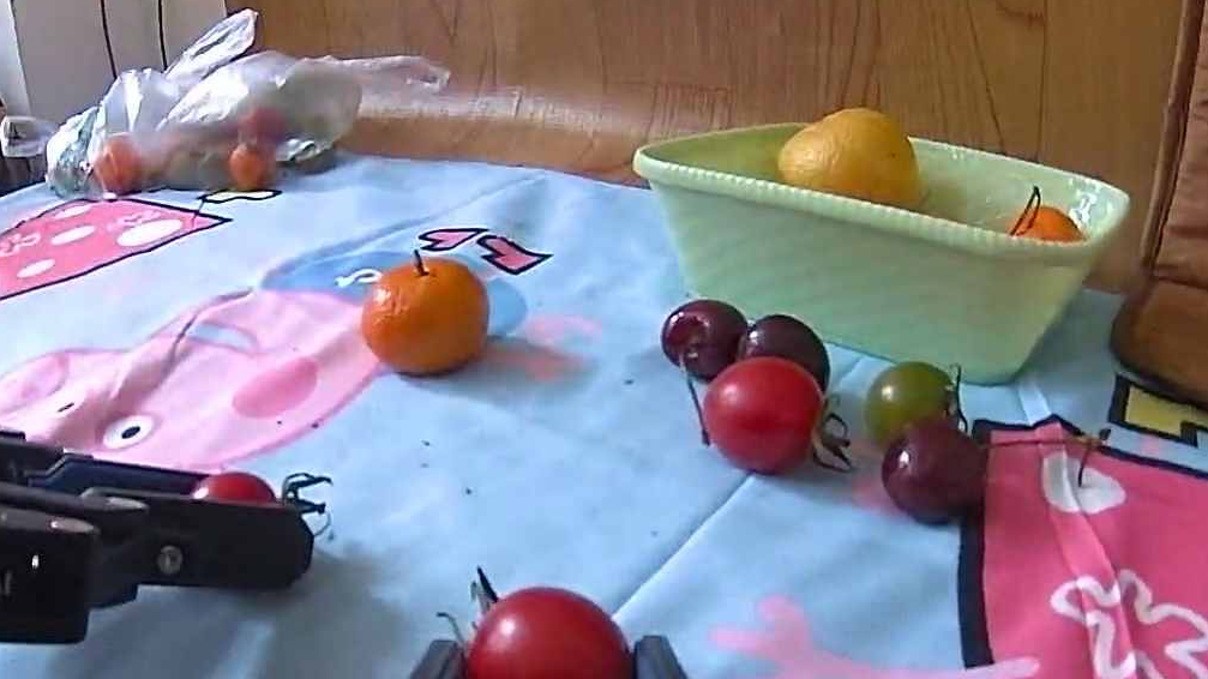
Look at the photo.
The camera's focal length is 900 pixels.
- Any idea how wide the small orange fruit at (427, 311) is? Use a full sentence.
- From the image, the width of the small orange fruit at (427, 311) is estimated at 4.1 centimeters.
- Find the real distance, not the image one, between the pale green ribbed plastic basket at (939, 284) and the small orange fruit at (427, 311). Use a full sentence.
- In the real scene, the pale green ribbed plastic basket at (939, 284) and the small orange fruit at (427, 311) are separated by 16.0 centimeters, point to point.
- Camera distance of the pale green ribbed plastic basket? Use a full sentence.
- The distance between the lens and the pale green ribbed plastic basket is 25.1 centimeters.
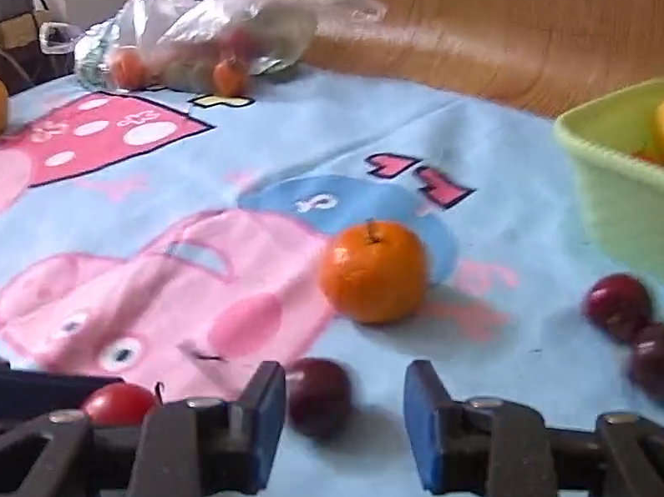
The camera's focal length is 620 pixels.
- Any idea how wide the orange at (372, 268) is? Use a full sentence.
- From the image, the width of the orange at (372, 268) is estimated at 4.1 centimeters.
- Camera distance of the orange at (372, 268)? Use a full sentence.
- The distance between the lens and the orange at (372, 268) is 22.5 centimeters.
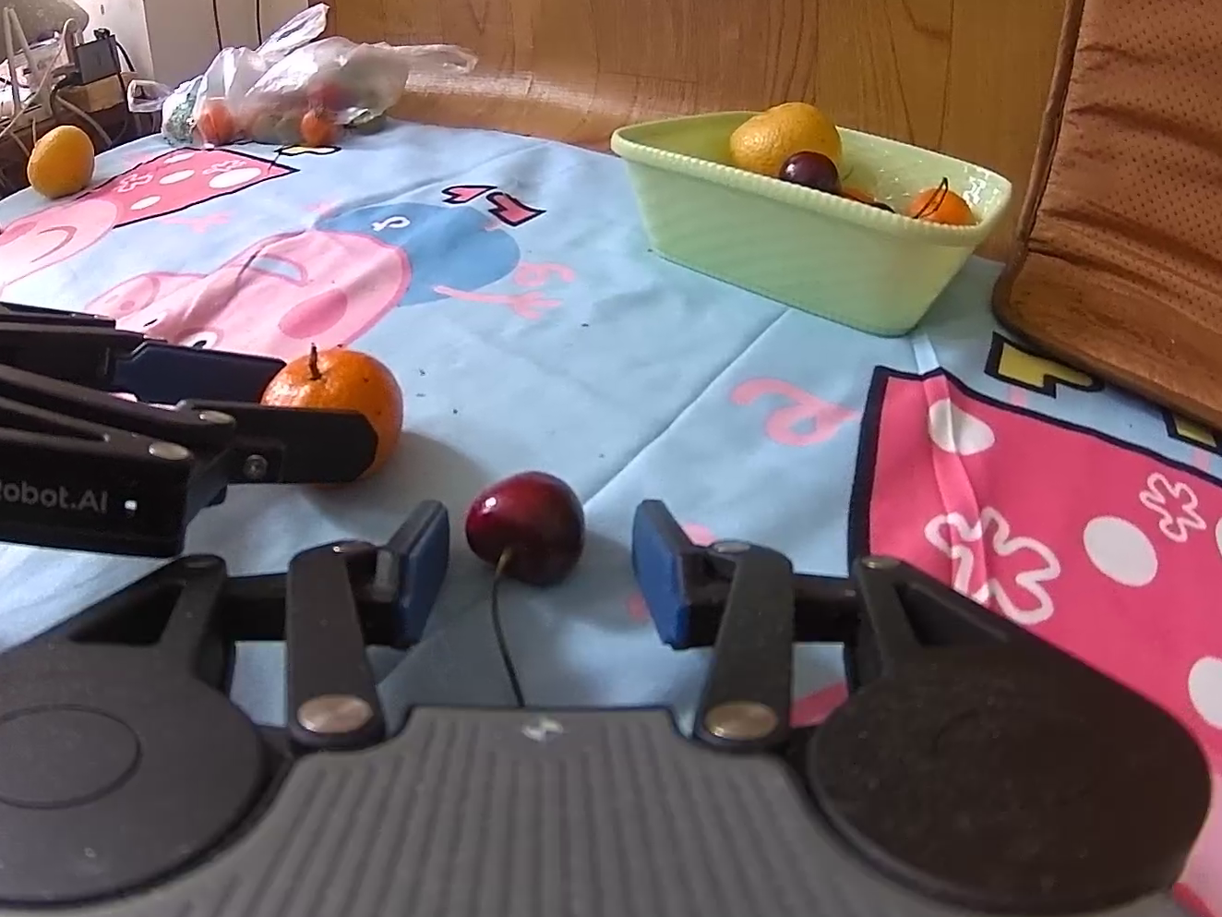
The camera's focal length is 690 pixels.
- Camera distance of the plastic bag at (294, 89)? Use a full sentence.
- The distance between the lens and the plastic bag at (294, 89) is 51.4 centimeters.
